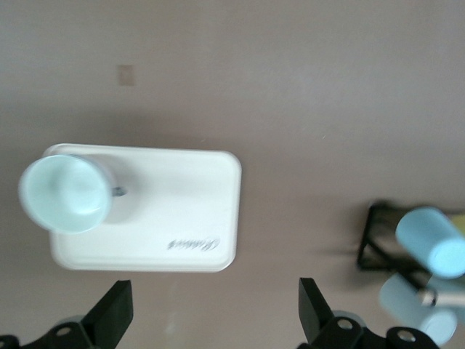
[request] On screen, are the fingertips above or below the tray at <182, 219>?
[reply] below
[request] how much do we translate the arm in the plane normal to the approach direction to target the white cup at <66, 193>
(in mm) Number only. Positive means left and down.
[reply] [+256, -14]
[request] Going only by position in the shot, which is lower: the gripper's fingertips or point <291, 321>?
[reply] point <291, 321>
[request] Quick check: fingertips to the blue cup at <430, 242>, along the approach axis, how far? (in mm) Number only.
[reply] 223
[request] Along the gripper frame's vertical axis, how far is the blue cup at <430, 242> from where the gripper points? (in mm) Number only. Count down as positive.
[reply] +48
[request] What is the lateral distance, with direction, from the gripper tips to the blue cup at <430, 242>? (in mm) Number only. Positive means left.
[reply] -284
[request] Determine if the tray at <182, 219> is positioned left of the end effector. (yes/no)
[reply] yes
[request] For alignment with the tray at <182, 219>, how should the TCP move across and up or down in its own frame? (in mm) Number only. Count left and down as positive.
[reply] [+81, +38]
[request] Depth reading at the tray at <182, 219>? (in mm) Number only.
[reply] 489
